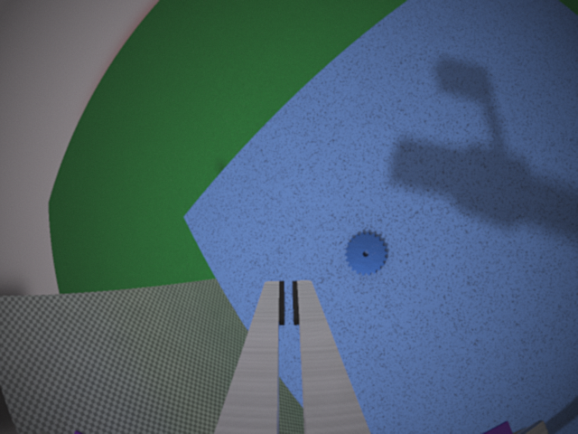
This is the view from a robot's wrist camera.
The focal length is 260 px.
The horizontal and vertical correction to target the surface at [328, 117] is 62 millimetres right and 28 millimetres up.
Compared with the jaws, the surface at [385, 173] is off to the right.
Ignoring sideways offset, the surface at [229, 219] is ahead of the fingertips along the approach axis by 268 millimetres.
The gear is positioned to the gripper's right.
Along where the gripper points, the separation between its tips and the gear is 153 millimetres.
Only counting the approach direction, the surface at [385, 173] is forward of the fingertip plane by 209 millimetres.
